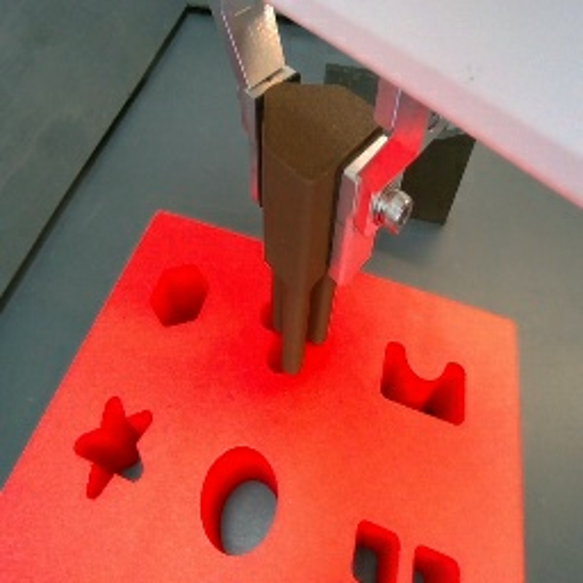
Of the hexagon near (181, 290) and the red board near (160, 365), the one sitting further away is the hexagon.
